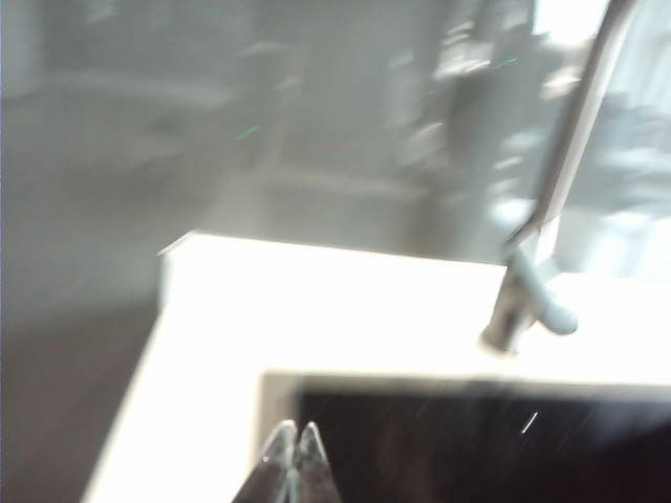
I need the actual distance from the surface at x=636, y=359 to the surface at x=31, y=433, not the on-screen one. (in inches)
26.6 inches.
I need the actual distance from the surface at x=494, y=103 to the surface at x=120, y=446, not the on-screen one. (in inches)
17.5 inches.
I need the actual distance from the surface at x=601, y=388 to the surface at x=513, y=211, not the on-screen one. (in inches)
7.8 inches.
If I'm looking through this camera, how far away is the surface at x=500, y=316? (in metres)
0.469 metres.
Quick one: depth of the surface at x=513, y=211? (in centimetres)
53.1 centimetres.
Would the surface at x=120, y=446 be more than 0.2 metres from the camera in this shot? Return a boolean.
True
